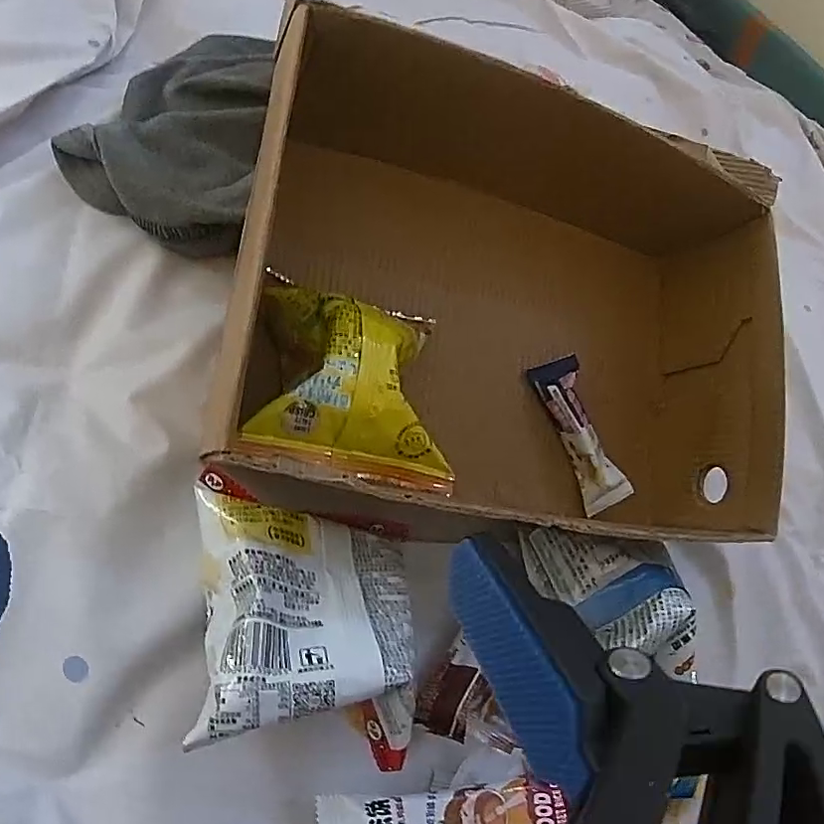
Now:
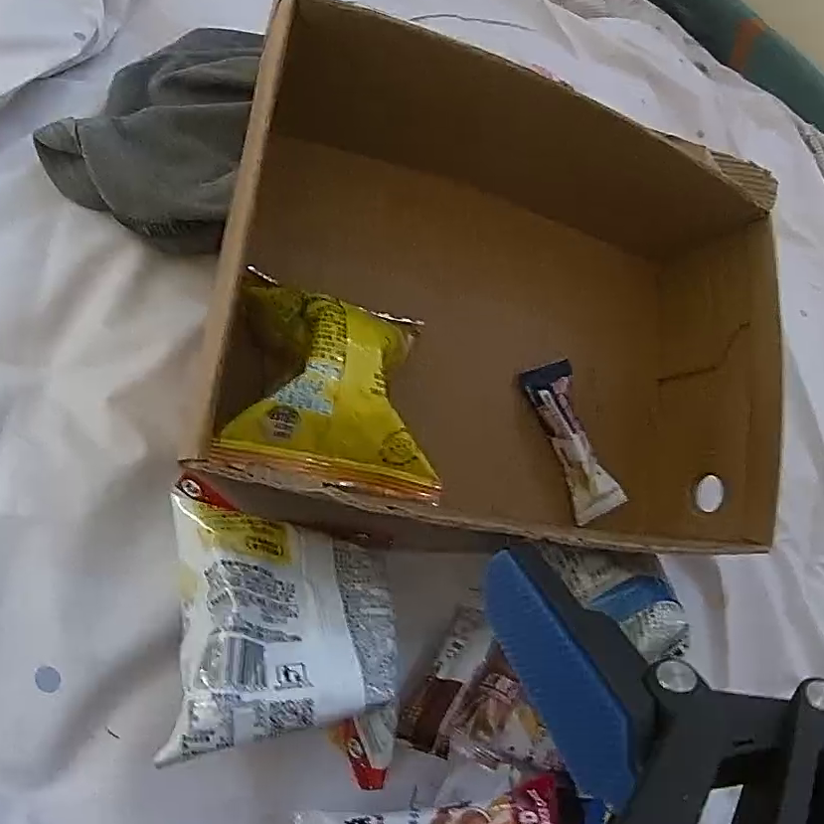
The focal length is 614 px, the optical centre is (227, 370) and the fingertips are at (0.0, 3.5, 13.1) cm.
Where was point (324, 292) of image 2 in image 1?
[340, 292]
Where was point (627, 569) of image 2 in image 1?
[635, 557]
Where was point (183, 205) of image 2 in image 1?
[200, 208]
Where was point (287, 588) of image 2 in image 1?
[308, 577]
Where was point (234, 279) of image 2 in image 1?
[254, 281]
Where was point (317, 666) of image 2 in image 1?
[338, 650]
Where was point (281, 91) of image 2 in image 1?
[296, 100]
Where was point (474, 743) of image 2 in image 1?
[489, 728]
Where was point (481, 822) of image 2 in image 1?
[496, 804]
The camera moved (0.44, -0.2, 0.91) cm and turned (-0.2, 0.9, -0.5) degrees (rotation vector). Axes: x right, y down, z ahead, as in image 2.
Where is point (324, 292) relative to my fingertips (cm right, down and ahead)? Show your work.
Match in image 1: (340, 292)
Lens distortion: small
With the camera's turn undone = (340, 292) rotated by (0.2, -0.9, 0.5) degrees = (331, 291)
Shift in x = 331 - 324 = 7 px, too small to triangulate
Depth ≈ 28.9 cm
Right of the camera = (x - centre x) * depth / focal length = (324 - 227) * 28.9 / 614 = 4.6 cm
Down from the camera = (y - centre y) * depth / focal length = (292 - 370) * 28.9 / 614 = -3.7 cm
From the fingertips = (right, down, depth) - fingertips = (4.6, -3.7, 28.9) - (0.0, 3.5, 13.1) = (4.6, -7.2, 15.8) cm
Between the fingers? no
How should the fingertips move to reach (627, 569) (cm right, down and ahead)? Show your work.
Match in image 1: (635, 557)
Lens distortion: large, but it has little effect on this depth
With the camera's turn undone = (635, 557) rotated by (0.2, -0.9, 0.5) degrees = (619, 556)
Shift in y = 556 - 569 = -13 px
Pixels from centre = 556 - 370 = 186 px
Depth = (focal length * move down - pixels from centre * move ahead) / shift = (614 * (-0.2) - 186 * 0.91) / (-13) = (-122.8 - 169.26) / (-13) = -292.06 / (-13) = 22.5 cm
Right of the camera ≈ 18.2 cm
Down from the camera ≈ 9.0 cm
From the fingertips = (right, down, depth) - fingertips = (18.2, 9.0, 22.5) - (0.0, 3.5, 13.1) = (18.2, 5.5, 9.4) cm
Between the fingers? no
